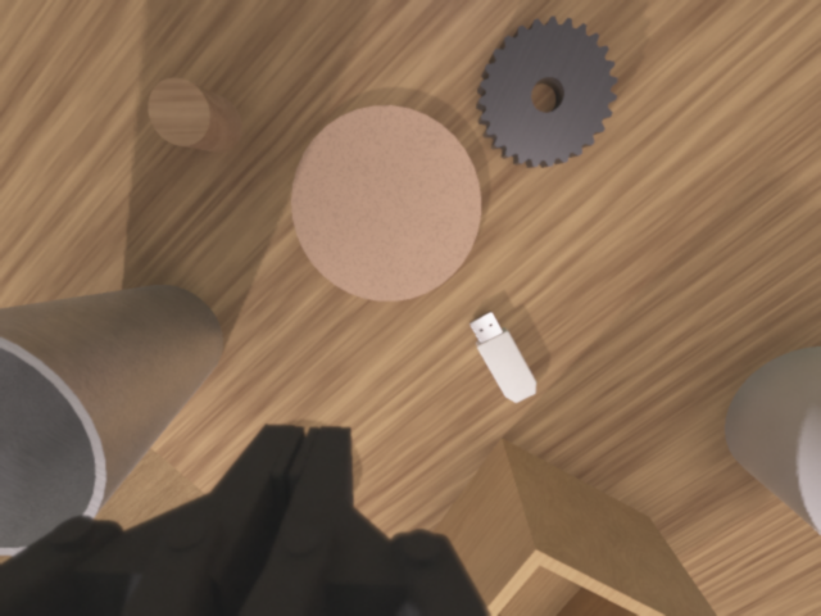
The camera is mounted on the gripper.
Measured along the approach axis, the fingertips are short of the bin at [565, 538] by 66 millimetres.
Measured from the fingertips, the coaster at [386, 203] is 134 millimetres away.
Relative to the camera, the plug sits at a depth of 207 millimetres.
